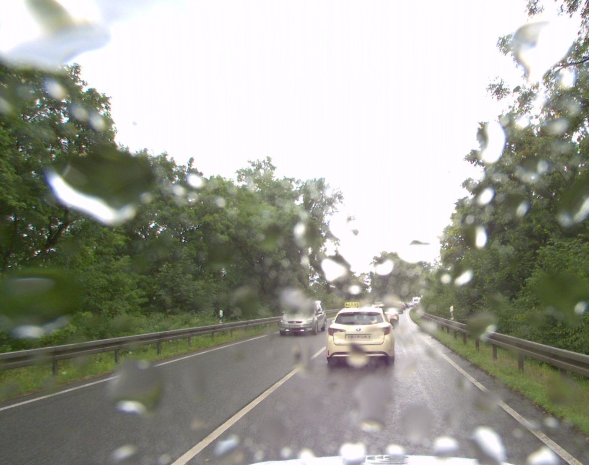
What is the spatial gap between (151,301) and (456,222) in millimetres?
17225

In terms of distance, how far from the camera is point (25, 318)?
11538 millimetres

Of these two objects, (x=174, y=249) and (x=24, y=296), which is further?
(x=174, y=249)

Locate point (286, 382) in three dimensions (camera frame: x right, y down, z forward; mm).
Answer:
(-133, 2910, 7815)

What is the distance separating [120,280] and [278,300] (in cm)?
1887

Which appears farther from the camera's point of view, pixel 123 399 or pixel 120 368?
pixel 120 368

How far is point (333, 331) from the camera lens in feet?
30.8

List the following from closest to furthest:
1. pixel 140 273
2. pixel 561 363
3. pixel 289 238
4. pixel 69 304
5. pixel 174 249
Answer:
1. pixel 561 363
2. pixel 69 304
3. pixel 174 249
4. pixel 140 273
5. pixel 289 238

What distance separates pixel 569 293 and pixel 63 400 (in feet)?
35.1

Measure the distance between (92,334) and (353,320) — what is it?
29.0 feet

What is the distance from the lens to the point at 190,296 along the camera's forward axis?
21528mm

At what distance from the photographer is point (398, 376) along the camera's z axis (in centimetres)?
779

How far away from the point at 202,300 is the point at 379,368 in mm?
14603

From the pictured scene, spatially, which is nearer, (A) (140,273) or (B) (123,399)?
(B) (123,399)

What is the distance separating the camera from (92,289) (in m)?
16.8

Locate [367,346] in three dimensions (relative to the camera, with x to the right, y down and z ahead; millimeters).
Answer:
(1718, 2603, 9091)

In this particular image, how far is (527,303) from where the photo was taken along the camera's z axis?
11.9 metres

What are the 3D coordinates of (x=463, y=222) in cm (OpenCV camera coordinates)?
(880, -58, 2025)

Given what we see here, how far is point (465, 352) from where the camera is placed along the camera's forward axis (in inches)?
393

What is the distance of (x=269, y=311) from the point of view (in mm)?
32202

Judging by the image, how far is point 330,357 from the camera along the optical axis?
9.46 meters

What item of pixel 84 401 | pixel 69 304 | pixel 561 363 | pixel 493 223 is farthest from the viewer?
pixel 493 223

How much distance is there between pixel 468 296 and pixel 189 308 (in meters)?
13.6
